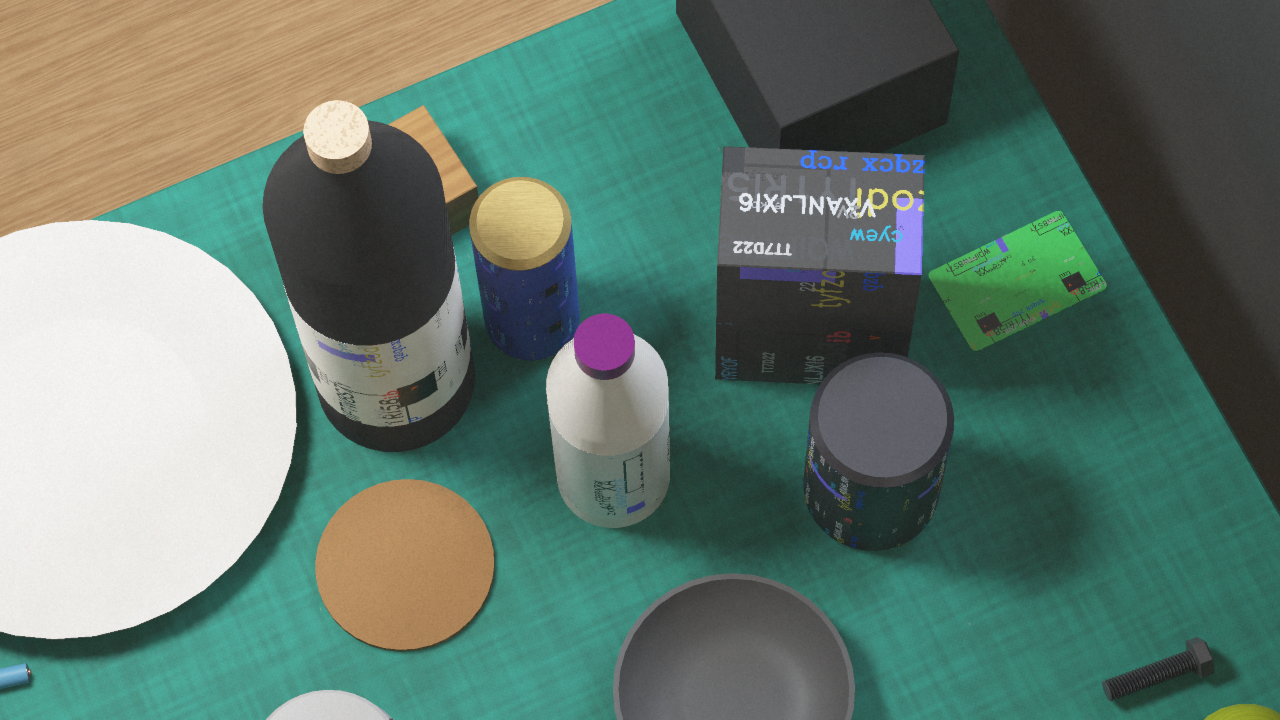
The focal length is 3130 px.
| viewer distance to the box at pixel (815,260) | 1.58 m |
| the box at pixel (815,260) distance from the coaster at pixel (405,565) | 0.29 m |
| more remote of the coaster at pixel (405,565) and point (601,0) | point (601,0) |
| the bottle at pixel (609,423) camera depth | 1.56 m |
| real distance the bottle at pixel (609,423) to point (16,483) | 0.36 m |
| point (16,483) camera range | 1.70 m |
| depth to point (364,359) | 1.59 m |
| excess range of point (161,183) relative to point (806,494) | 1.10 m |
